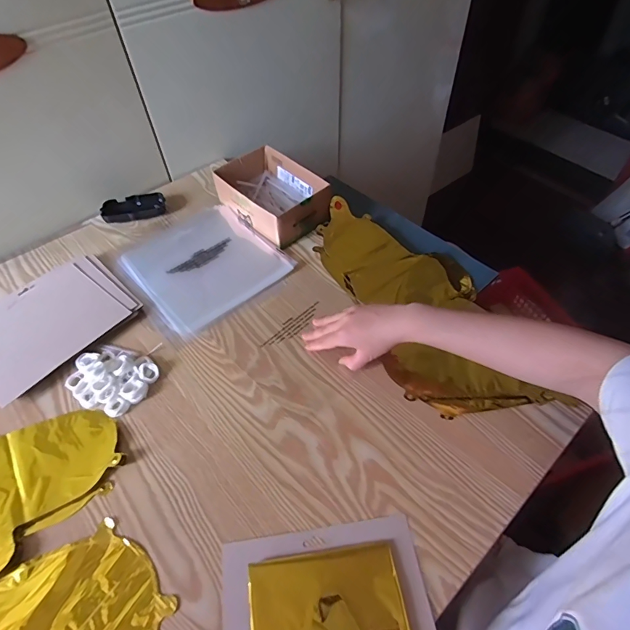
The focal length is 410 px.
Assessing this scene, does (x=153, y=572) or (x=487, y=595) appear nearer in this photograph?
(x=153, y=572)

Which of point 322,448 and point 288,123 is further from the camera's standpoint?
point 288,123

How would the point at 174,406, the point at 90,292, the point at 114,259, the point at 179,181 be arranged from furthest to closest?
the point at 179,181
the point at 114,259
the point at 90,292
the point at 174,406

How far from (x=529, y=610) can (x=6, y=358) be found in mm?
678

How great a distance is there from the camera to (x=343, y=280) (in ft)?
2.14

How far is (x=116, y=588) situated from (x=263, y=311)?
37.0cm

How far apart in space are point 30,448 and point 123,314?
20.7 cm

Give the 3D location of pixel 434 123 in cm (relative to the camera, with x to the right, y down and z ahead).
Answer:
(51.1, -81.8, 175.8)

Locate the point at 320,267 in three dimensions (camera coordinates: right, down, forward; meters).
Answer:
(0.009, -0.078, 0.677)

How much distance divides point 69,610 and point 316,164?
3.291 feet

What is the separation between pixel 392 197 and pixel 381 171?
159 millimetres

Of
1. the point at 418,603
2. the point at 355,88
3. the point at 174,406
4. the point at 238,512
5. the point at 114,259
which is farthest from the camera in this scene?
the point at 355,88

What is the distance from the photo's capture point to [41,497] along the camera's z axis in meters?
0.46

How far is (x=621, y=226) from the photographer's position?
192.6cm

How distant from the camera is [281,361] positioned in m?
0.56

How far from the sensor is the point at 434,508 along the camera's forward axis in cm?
44.4

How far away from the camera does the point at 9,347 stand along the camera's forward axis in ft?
1.89

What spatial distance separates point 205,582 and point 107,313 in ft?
1.28

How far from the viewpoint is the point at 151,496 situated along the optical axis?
1.505ft

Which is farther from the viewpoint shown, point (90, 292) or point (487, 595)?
point (90, 292)

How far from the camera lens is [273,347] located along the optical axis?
1.901 feet

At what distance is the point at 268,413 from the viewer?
1.701 ft

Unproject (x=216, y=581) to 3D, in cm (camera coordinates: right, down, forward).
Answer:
(-9.8, 26.4, 40.8)
